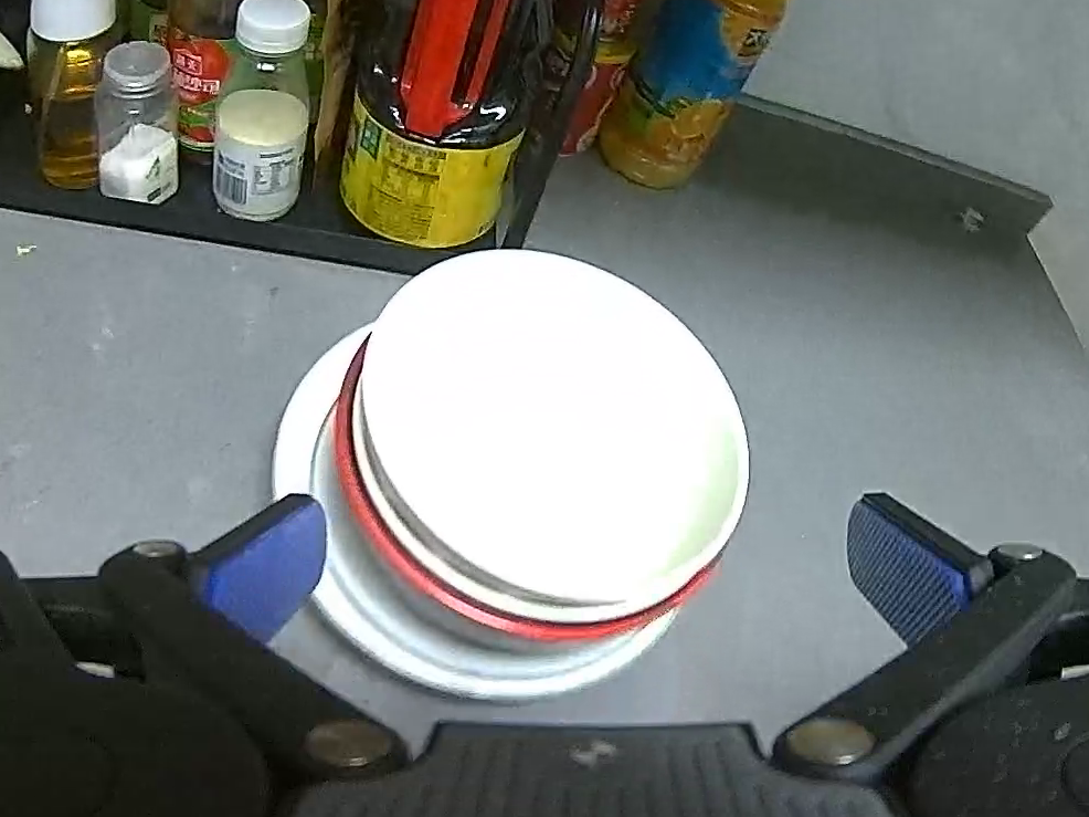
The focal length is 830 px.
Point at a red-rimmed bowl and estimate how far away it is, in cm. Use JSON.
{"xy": [478, 622], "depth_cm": 26.9}
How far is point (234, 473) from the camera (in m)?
0.367
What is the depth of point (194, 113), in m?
0.433
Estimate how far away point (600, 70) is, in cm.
54.6
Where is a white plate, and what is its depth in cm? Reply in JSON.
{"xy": [564, 438], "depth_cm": 31.0}
